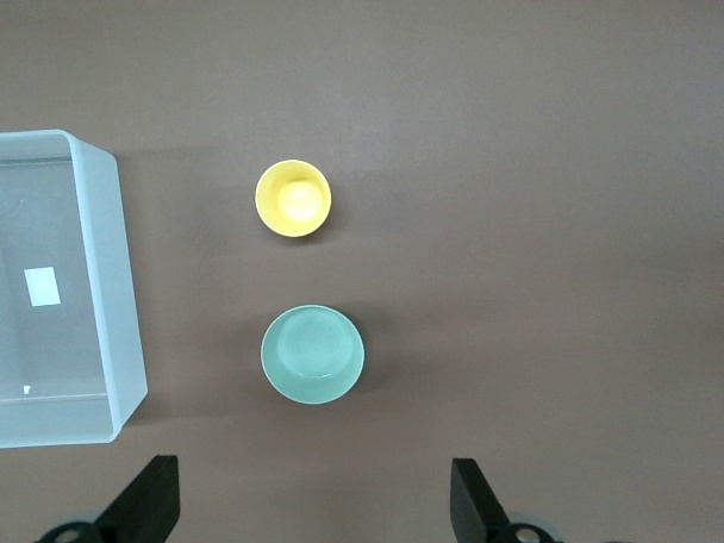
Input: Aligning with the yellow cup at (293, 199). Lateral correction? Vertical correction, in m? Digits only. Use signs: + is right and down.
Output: [-0.053, -0.136]
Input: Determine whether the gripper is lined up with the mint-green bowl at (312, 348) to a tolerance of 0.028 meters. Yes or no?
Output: no
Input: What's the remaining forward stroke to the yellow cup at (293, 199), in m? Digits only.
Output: 0.391
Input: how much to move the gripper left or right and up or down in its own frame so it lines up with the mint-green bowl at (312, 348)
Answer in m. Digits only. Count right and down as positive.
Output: [-0.034, 0.047]
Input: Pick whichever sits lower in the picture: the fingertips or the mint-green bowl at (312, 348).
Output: the fingertips
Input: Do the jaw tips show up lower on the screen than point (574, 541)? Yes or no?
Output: no
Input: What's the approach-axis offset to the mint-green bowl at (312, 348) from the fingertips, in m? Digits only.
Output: 0.419
